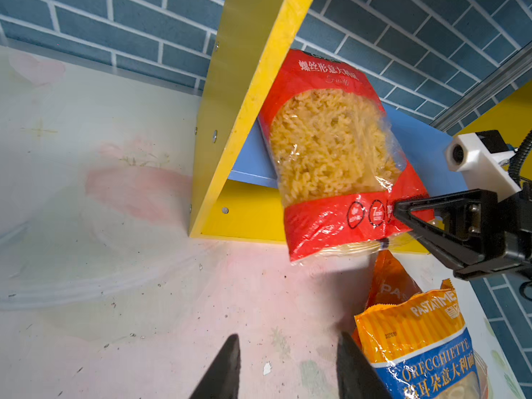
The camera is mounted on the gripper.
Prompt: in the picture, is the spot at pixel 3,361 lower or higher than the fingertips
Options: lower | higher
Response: lower

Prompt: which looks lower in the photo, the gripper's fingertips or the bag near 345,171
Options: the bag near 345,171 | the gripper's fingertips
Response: the gripper's fingertips

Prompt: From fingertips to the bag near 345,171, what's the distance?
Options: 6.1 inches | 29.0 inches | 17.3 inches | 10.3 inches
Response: 6.1 inches

